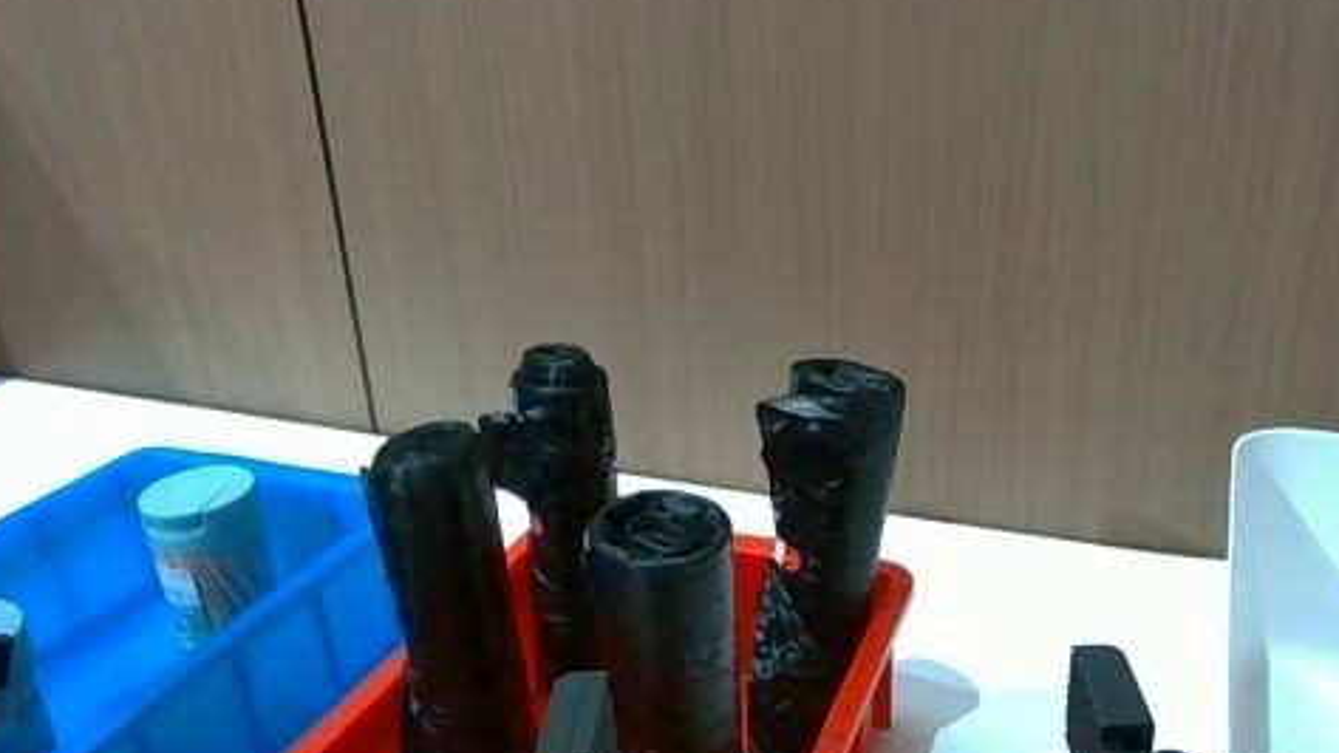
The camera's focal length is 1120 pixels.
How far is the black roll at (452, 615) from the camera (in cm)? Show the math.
Actual size ~ 3.7 cm
Edges: (402, 622), (512, 607)
Size in the image = sqrt((512 - 402)**2 + (622 - 607)**2) = 111 px
Distance from the camera = focal length * actual size / size in the image = 1120 * 3.7 / 111 = 37.3 cm
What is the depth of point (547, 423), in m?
0.451
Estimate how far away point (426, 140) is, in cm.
67.7
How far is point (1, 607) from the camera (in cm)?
41.1
